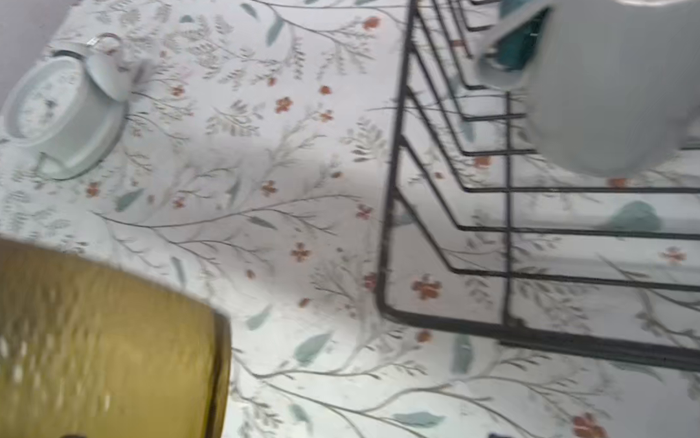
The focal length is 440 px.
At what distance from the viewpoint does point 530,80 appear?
0.859 feet

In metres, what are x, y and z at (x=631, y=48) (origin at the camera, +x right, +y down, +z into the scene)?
(0.115, -0.067, 0.200)

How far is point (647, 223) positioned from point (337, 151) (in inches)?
7.99

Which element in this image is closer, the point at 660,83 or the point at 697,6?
the point at 697,6

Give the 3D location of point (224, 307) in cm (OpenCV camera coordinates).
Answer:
(-9.6, 6.3, 31.9)

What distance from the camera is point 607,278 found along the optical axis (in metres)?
0.27

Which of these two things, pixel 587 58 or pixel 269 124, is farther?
pixel 269 124

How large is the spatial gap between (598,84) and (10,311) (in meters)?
0.24

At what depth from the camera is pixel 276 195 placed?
13.71 inches

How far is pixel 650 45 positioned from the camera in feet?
0.65

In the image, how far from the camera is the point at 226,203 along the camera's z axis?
357 mm

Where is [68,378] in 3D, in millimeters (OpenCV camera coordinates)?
(-67, 35, 95)

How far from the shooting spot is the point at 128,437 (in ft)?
0.33

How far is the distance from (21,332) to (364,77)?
0.33 meters

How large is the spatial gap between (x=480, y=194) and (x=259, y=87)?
0.722 feet

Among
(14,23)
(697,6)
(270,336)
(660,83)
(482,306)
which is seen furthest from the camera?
(14,23)

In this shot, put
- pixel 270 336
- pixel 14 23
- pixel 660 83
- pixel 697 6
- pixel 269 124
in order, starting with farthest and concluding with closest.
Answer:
pixel 14 23, pixel 269 124, pixel 270 336, pixel 660 83, pixel 697 6

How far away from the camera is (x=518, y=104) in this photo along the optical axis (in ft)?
1.09

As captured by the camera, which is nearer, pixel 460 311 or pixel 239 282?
pixel 460 311

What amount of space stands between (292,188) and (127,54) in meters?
0.29

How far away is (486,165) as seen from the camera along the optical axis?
0.32m

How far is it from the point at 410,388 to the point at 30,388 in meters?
0.22

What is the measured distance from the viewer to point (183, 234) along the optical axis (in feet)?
1.16
